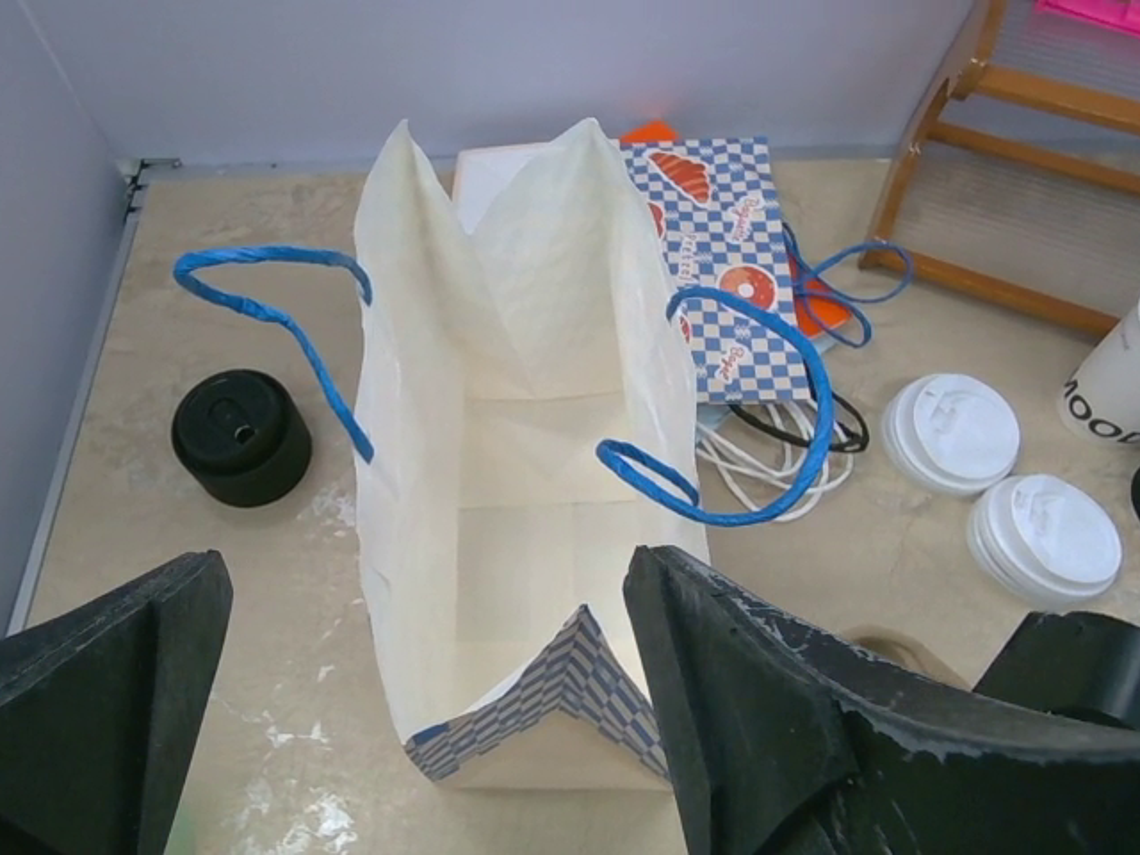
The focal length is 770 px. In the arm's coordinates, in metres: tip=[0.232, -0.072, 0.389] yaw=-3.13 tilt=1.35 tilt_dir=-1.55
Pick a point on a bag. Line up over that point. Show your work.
Bag: at (526, 360)
Going straight down, the gripper lands at: (485, 771)
Gap right in the picture ≈ 0.030 m
Gap up in the picture ≈ 0.226 m
Picture right, in the arm's axes = (cos(yaw), sin(yaw)) = (cos(-3.13), sin(-3.13)) = (-1.000, -0.012)
Picture up, in the arm's axes = (-sin(yaw), cos(yaw)) = (0.012, -1.000)
Move = gap right × picture right + gap up × picture up = 0.030 × (-1.000, -0.012) + 0.226 × (0.012, -1.000) = (-0.027, -0.226) m
Target = tip + move = (0.232, -0.072) + (-0.027, -0.226) = (0.205, -0.298) m
Length of the move = √((-0.027)² + (-0.226)²) = 0.228 m
Lined up already (within 0.02 m)? 0.228 ≥ 0.02, so no
